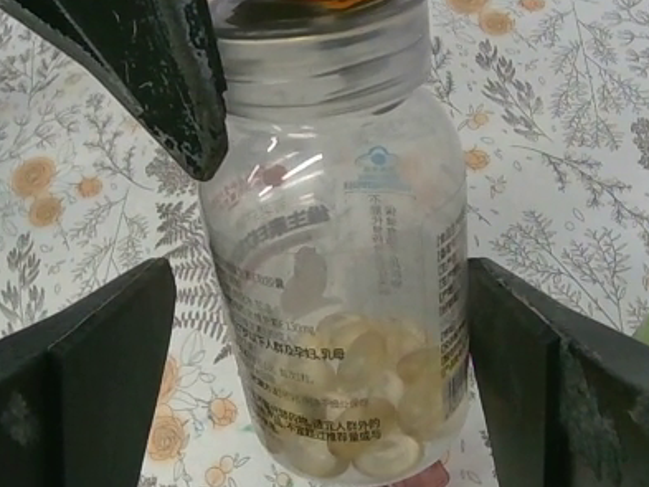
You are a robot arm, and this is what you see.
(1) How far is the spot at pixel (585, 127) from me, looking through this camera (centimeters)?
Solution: The distance between the lens and the spot at pixel (585, 127) is 48.0 centimeters.
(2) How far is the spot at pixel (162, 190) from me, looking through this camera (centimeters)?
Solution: The distance between the lens and the spot at pixel (162, 190) is 50.8 centimeters.
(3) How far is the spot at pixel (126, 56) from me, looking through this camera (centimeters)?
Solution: The distance between the lens and the spot at pixel (126, 56) is 10.2 centimeters.
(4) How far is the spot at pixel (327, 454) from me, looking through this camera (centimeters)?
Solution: The distance between the lens and the spot at pixel (327, 454) is 13.1 centimeters.
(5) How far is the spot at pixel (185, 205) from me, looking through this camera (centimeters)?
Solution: The distance between the lens and the spot at pixel (185, 205) is 49.8 centimeters.
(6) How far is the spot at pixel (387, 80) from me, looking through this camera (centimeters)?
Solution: The distance between the lens and the spot at pixel (387, 80) is 9.7 centimeters.
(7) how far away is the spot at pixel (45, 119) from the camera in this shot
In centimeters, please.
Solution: The spot at pixel (45, 119) is at a depth of 56.4 centimeters.
